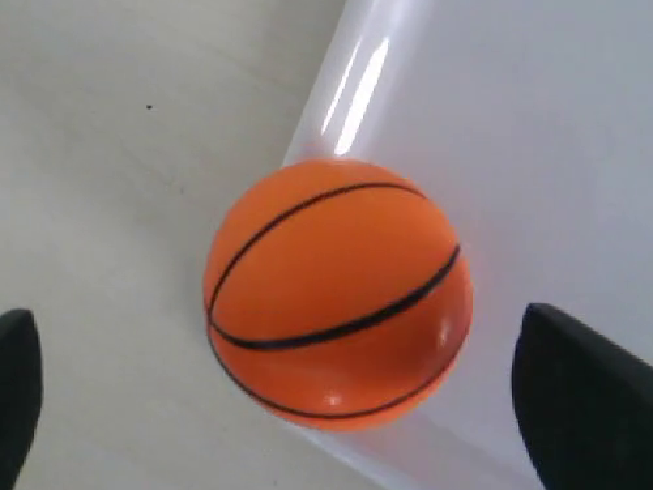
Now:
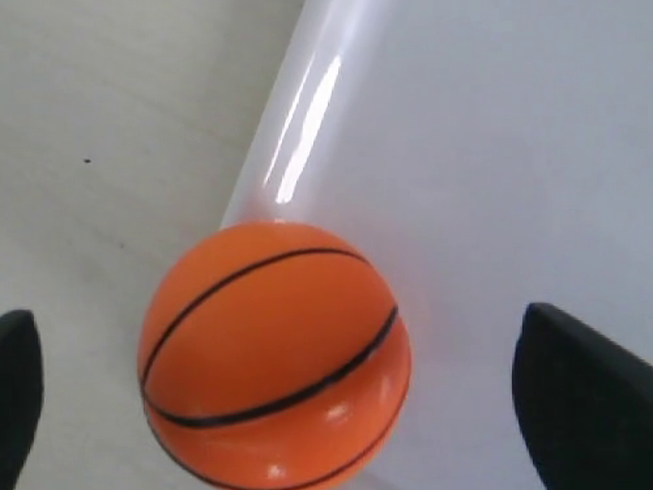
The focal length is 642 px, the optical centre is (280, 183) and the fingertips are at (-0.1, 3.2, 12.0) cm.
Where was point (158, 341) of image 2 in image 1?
[226, 269]
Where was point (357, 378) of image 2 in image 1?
[417, 312]
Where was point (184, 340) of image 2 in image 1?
[250, 267]
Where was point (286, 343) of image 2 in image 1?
[348, 274]
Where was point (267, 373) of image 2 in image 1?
[328, 301]
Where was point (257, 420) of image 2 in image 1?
[317, 346]
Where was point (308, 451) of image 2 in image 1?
[366, 381]
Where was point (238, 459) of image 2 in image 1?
[295, 383]
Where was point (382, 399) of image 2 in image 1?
[442, 335]
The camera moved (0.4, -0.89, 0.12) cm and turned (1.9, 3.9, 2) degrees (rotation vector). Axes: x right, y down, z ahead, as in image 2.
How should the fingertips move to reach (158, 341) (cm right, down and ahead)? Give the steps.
In image 1: (226, 269)
Lens distortion: small
With the camera's turn undone = (226, 269) rotated by (-1.9, -3.9, -2) degrees = (185, 294)
Shift in y = 294 - 341 = -47 px
Pixels from centre = 294 - 183 = 111 px
Depth = (focal length · move down - pixels from centre · move ahead) / shift = (642 · (-0.89) - 111 · 0.12) / (-47) = (-571.38 - 13.32) / (-47) = -584.7 / (-47) = 12.4 cm
Right of the camera = (x - centre x) · depth / focal length = (158 - 280) · 12.4 / 642 = -2.4 cm
Down from the camera = (y - centre y) · depth / focal length = (341 - 183) · 12.4 / 642 = 3.1 cm
Offset = (right, down, depth) - fingertips = (-2.4, 3.1, 12.4) - (-0.1, 3.2, 12.0) = (-2.3, -0.1, 0.4) cm
Is that point where the fingertips would close? maybe
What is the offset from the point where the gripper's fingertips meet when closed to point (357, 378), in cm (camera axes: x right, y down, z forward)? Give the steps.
In image 1: (417, 312)
Lens distortion: small
With the camera's turn undone = (417, 312) rotated by (-1.9, -3.9, -2) degrees = (377, 328)
Shift in y = 328 - 378 = -50 px
Pixels from centre = 328 - 183 = 145 px
Depth = (focal length · move down - pixels from centre · move ahead) / shift = (642 · (-0.89) - 145 · 0.12) / (-50) = (-571.38 - 17.4) / (-50) = -588.78 / (-50) = 11.8 cm
Right of the camera = (x - centre x) · depth / focal length = (357 - 280) · 11.8 / 642 = 1.4 cm
Down from the camera = (y - centre y) · depth / focal length = (378 - 183) · 11.8 / 642 = 3.6 cm
Offset = (right, down, depth) - fingertips = (1.4, 3.6, 11.8) - (-0.1, 3.2, 12.0) = (1.5, 0.4, -0.2) cm
Is that point where the fingertips would close? yes
